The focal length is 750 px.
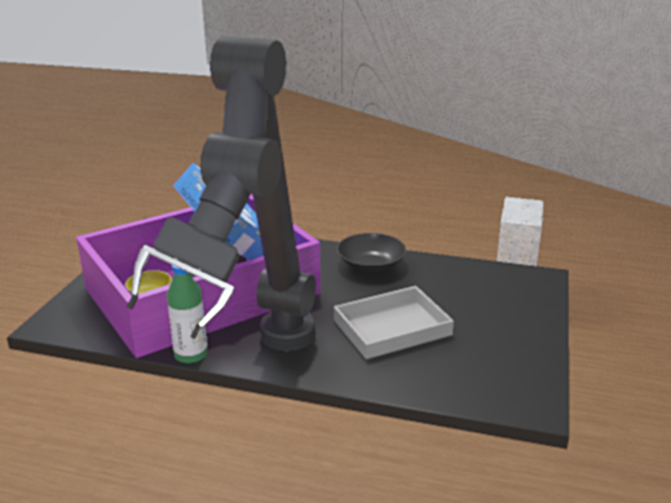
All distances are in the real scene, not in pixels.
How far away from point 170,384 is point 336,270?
1216 mm

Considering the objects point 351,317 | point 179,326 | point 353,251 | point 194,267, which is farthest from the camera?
point 353,251

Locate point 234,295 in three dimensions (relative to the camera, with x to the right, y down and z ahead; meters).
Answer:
(-0.193, 0.084, 1.426)

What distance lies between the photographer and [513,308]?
1499 mm

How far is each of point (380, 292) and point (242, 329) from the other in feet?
0.997

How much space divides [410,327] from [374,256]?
11.38 inches

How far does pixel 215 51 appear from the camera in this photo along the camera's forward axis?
1055 millimetres

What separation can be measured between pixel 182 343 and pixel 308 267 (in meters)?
0.311

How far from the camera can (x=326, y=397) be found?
1.271 meters

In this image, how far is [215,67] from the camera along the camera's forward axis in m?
1.057

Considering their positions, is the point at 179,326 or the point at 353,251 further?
the point at 353,251

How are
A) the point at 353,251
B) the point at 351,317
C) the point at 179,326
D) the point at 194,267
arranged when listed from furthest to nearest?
the point at 353,251, the point at 351,317, the point at 179,326, the point at 194,267

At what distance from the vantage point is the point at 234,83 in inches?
40.85

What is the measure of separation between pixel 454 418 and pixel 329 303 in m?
0.400

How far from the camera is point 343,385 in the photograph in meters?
1.283

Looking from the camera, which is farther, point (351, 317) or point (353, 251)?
point (353, 251)

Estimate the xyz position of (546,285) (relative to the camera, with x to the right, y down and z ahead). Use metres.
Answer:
(0.444, 0.071, 1.579)

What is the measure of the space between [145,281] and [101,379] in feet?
3.993

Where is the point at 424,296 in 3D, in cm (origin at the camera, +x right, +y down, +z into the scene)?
(17.6, 9.0, 148.0)

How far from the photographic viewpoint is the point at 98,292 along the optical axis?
1475 mm

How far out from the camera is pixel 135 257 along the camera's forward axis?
1.599 m

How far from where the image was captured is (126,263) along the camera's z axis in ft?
5.223
